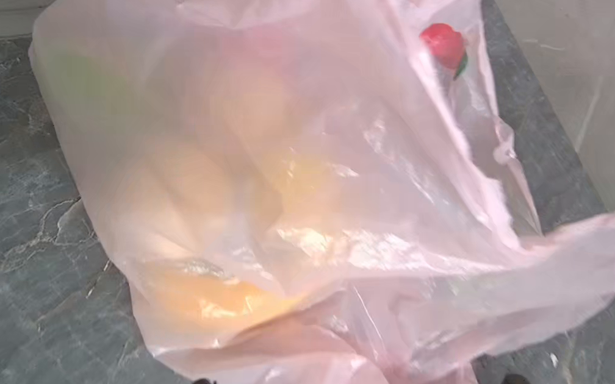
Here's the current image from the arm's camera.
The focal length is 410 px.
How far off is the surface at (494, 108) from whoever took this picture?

297 mm

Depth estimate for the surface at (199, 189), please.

208 mm

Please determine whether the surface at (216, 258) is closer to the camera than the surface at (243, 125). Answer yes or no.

no

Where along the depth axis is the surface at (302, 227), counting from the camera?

204 mm

